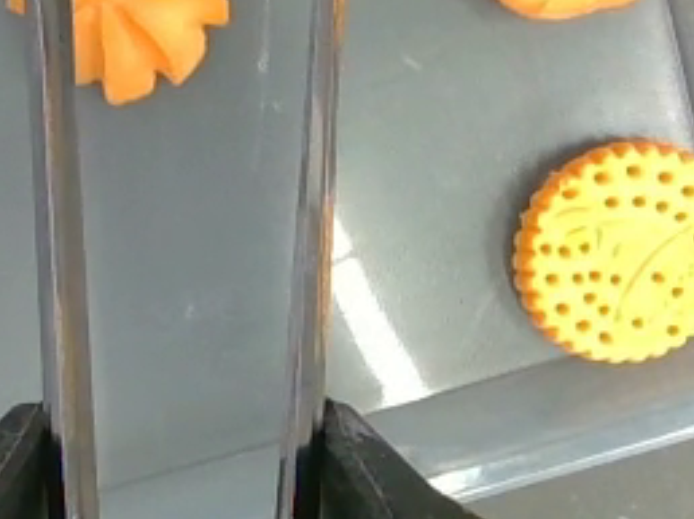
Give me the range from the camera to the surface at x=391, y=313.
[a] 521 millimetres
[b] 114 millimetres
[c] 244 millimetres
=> [c] 244 millimetres
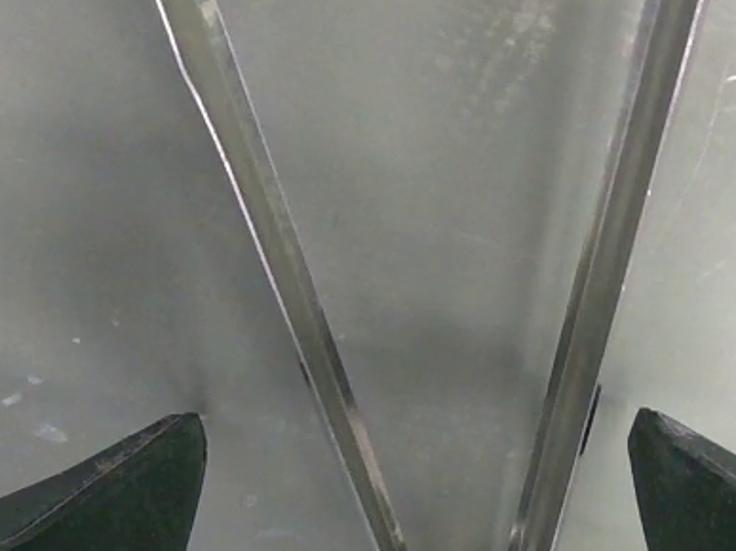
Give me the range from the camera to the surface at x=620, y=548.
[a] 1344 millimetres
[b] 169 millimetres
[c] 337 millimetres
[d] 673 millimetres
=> [b] 169 millimetres
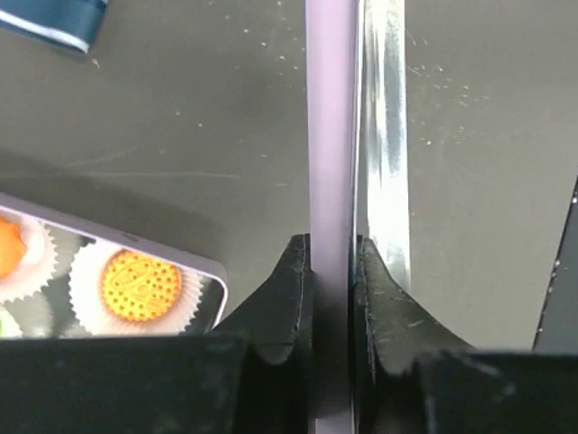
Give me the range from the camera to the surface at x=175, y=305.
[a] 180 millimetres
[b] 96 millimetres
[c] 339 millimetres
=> [c] 339 millimetres
